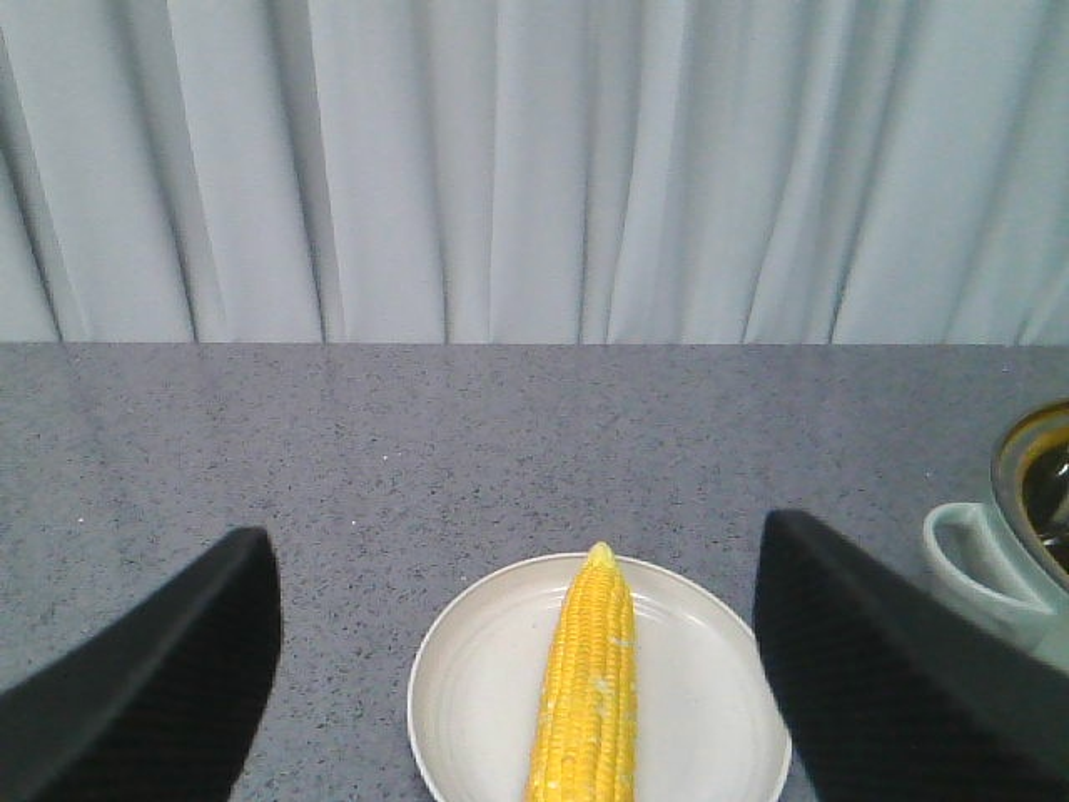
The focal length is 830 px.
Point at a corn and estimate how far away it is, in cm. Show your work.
Position in the image: (585, 739)
Endpoints: (547, 671), (634, 676)
Size in pixels = √((634 - 547)² + (676 - 671)²) = 87 px
Physical size ≈ 4.3 cm
Distance = focal length × physical size / size in pixels = 830 × 4.3 / 87 = 41.0 cm
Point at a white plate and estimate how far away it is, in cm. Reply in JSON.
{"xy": [714, 744], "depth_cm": 42.7}
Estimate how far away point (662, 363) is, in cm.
76.6
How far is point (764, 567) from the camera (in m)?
0.12
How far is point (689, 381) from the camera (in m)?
0.74
